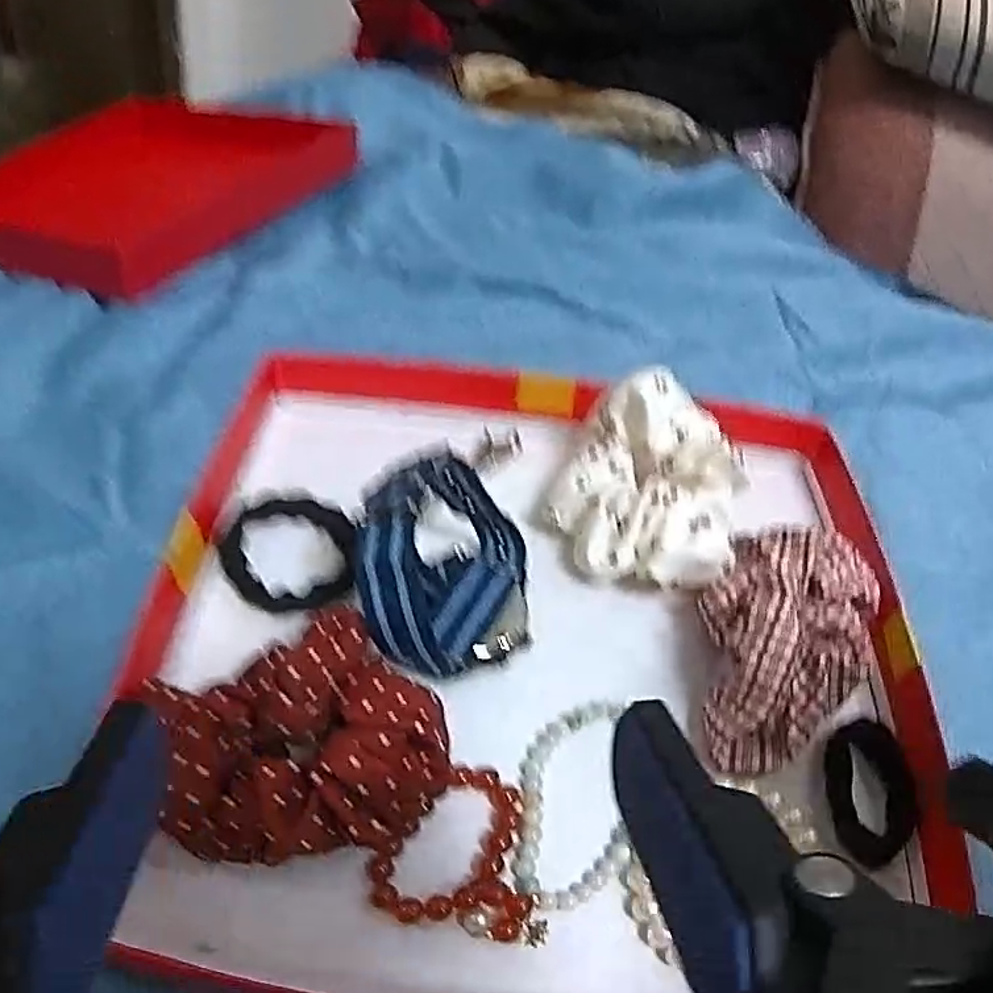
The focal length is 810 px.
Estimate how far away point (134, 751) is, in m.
0.099
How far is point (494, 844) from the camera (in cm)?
21.6
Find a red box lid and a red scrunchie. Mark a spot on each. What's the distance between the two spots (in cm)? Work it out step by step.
Red box lid: pixel (132, 194), depth ≈ 53.9 cm
Red scrunchie: pixel (322, 747), depth ≈ 20.7 cm
Difference in the image plane ≈ 33.7 cm
Depth difference = 53.9 - 20.7 = 33.2 cm
Straight-line distance = √(difference in the image plane² + depth difference²) = √(33.7² + 33.2²) = 47.3 cm
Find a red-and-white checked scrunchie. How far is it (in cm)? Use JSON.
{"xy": [790, 617], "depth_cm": 23.5}
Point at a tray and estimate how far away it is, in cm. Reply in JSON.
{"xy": [293, 931], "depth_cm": 19.7}
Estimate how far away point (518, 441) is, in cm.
34.6
